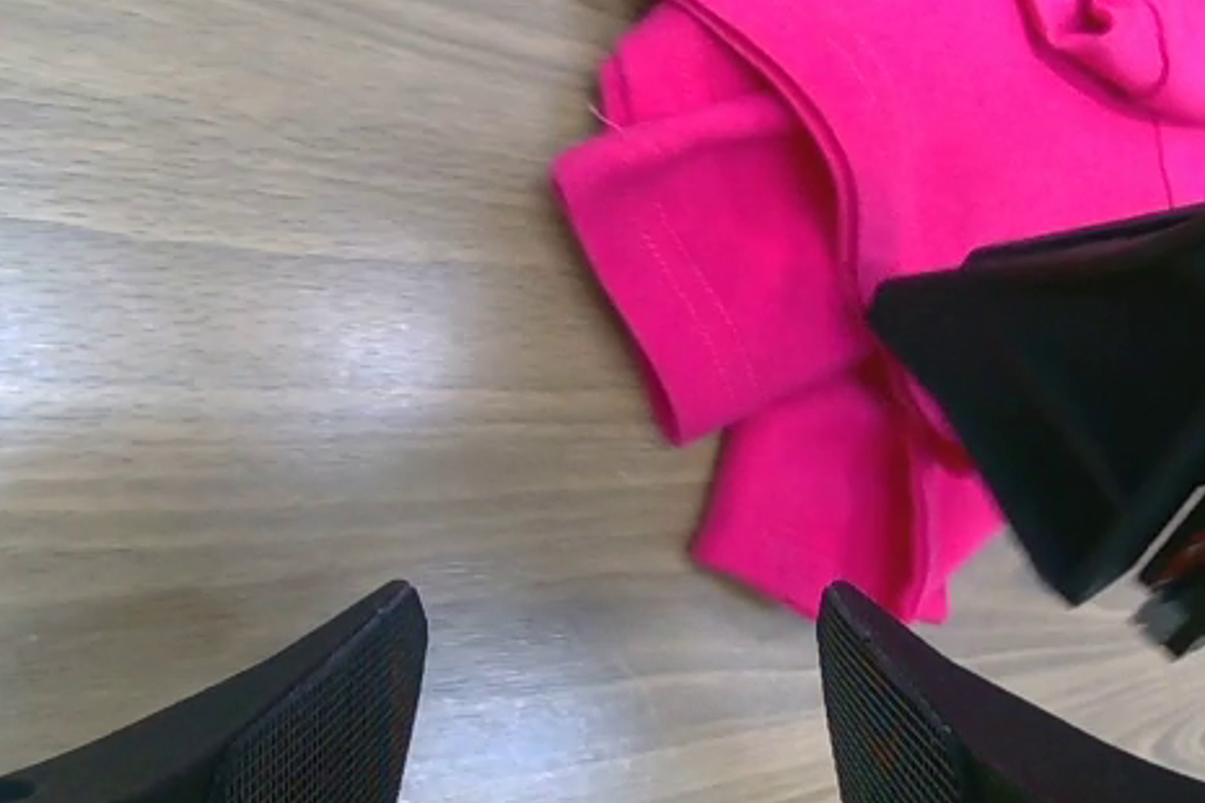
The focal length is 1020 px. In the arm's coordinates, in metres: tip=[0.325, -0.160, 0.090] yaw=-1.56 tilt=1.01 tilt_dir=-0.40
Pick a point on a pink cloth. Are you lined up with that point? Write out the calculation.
Pink cloth: pixel (905, 60)
Going straight down, the gripper lands at: (435, 576)
Offset right in the picture ≈ 0.095 m
Offset up in the picture ≈ 0.115 m
Picture right, in the arm's axes = (cos(yaw), sin(yaw)) = (cos(-1.56), sin(-1.56)) = (0.011, -1.000)
Picture up, in the arm's axes = (-sin(yaw), cos(yaw)) = (1.000, 0.011)
Move = offset right × picture right + offset up × picture up = 0.095 × (0.011, -1.000) + 0.115 × (1.000, 0.011) = (0.116, -0.094) m
New position = tip + move = (0.325, -0.160) + (0.116, -0.094) = (0.441, -0.254) m
Length of the move = √(0.116² + (-0.094)²) = 0.149 m
Lined up (within 0.02 m)? 0.149 ≥ 0.02, so no
